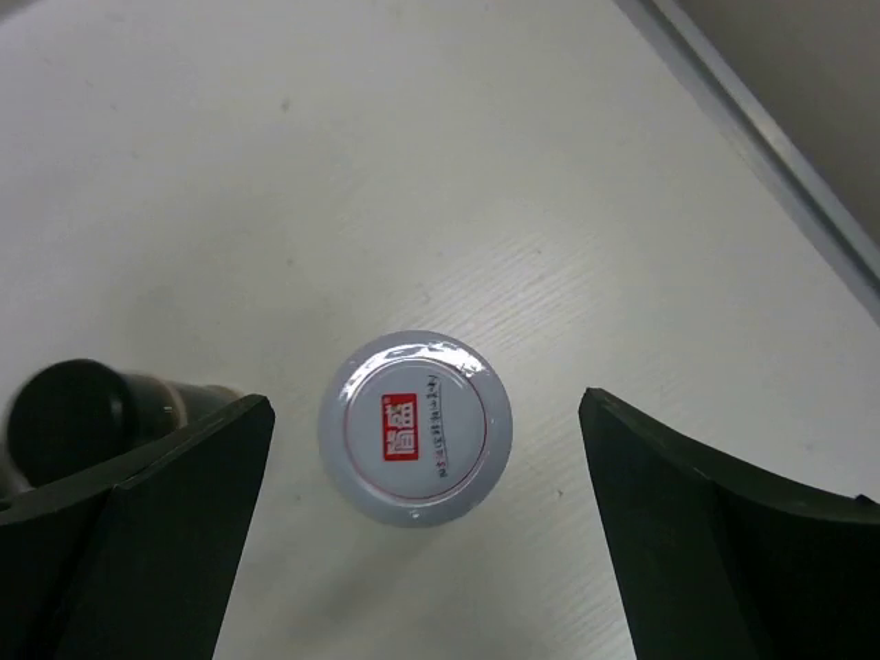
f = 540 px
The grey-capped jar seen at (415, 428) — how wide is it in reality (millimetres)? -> 60 millimetres
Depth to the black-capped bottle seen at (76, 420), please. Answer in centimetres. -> 16.2 centimetres
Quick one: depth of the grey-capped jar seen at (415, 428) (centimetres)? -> 16.9 centimetres
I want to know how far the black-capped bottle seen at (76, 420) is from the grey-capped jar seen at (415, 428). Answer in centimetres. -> 10.3 centimetres
